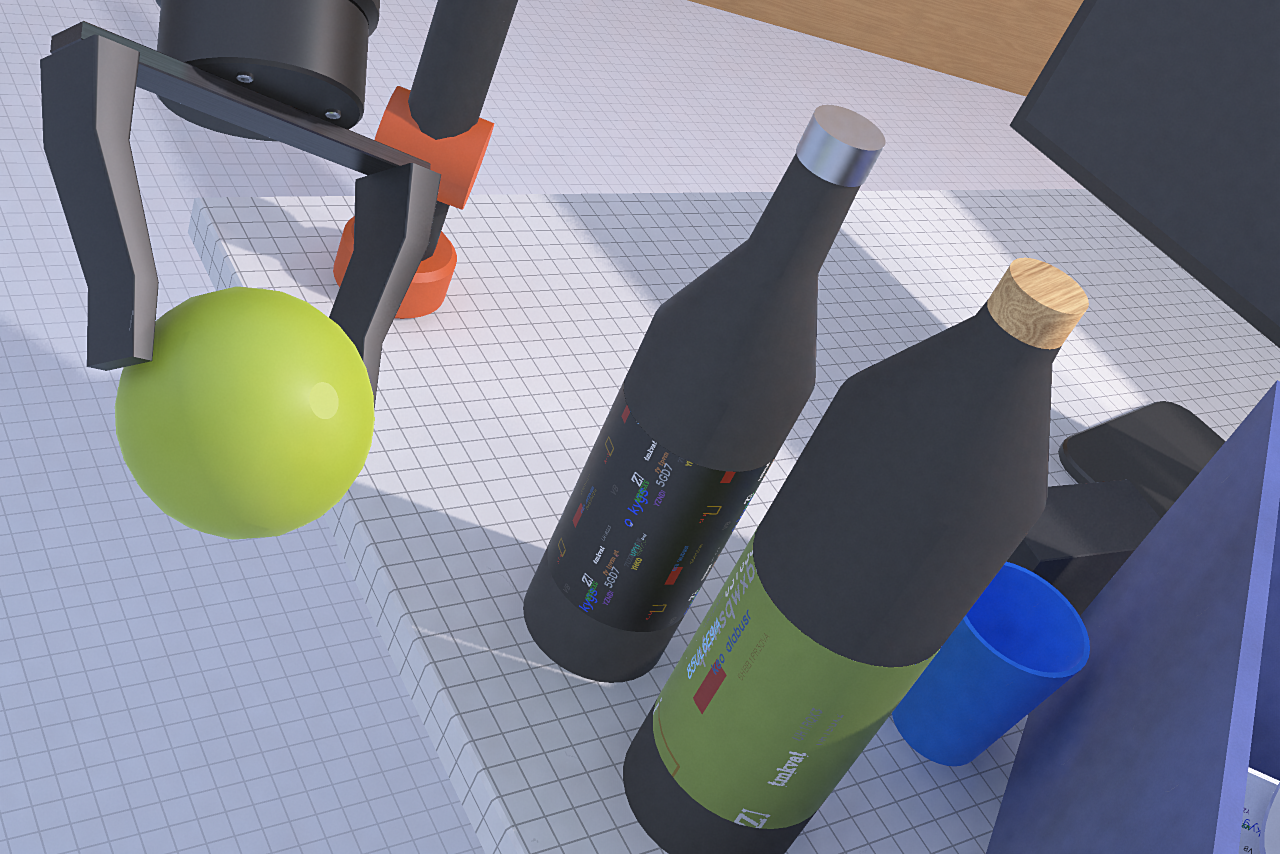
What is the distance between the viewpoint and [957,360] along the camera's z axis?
0.513 meters

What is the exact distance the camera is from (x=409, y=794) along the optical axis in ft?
4.531

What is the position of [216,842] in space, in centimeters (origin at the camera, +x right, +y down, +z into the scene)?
(-36.8, 36.1, 127.8)

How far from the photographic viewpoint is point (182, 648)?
55.52 inches

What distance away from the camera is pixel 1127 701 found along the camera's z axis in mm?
646

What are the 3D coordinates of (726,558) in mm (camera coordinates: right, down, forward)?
(48, 73, 818)

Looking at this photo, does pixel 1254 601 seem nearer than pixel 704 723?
Yes

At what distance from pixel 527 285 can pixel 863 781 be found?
1.262 ft

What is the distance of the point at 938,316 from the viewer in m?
1.096

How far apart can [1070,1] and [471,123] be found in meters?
2.571

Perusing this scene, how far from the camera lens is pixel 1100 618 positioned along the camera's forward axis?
2.561ft

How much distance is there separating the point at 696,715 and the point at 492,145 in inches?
69.66

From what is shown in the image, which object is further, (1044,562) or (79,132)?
(1044,562)

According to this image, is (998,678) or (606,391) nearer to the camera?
(998,678)

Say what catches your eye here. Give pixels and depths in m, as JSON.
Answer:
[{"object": "cup", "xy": [985, 680], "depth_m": 0.709}]

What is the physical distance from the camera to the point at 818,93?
9.334 feet

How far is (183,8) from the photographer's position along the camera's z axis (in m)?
0.441

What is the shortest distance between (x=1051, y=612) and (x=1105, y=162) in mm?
402
